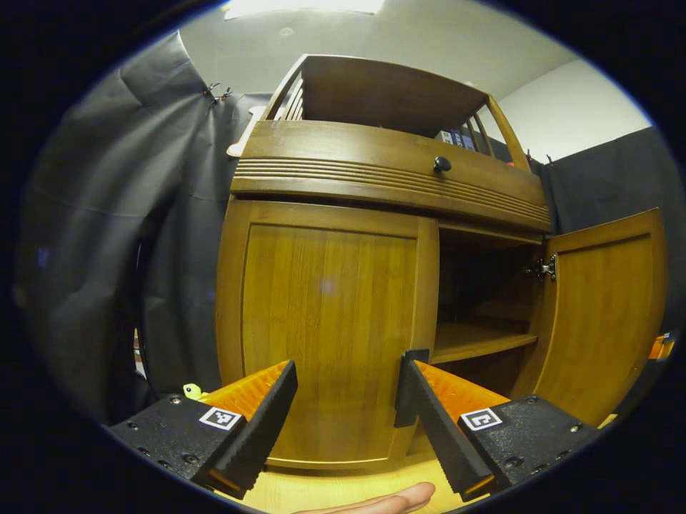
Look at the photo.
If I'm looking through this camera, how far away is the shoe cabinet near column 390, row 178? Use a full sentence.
The camera is separated from the shoe cabinet near column 390, row 178 by 27.5 centimeters.
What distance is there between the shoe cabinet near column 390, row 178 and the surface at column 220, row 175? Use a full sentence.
A string stretched from the shoe cabinet near column 390, row 178 to the surface at column 220, row 175 would measure 63.2 centimeters.
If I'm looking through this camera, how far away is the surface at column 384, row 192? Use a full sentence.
The depth of the surface at column 384, row 192 is 26.8 centimeters.
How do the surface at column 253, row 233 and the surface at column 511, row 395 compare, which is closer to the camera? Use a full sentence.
Between the surface at column 253, row 233 and the surface at column 511, row 395, the one that comes first in depth is the surface at column 253, row 233.
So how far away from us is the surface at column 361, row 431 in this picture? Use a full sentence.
The surface at column 361, row 431 is at a depth of 22.2 centimeters.
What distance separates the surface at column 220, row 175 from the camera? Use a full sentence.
From the viewpoint of this photo, the surface at column 220, row 175 is 64.4 centimeters away.
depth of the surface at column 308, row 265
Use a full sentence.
Seen from the camera, the surface at column 308, row 265 lies at a depth of 24.7 centimeters.
